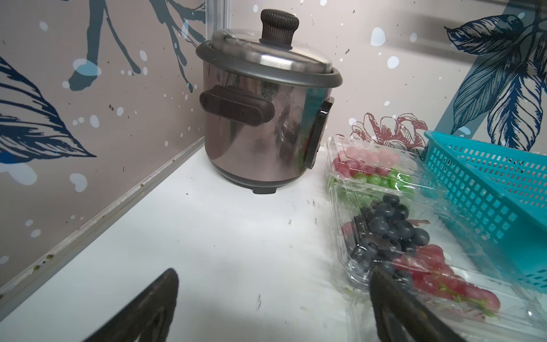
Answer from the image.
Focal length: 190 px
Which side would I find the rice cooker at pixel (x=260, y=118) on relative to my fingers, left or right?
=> left
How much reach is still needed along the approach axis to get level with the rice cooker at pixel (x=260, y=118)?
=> 137 mm
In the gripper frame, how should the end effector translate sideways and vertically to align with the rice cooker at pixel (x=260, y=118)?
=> left: 12 mm and up: 40 mm
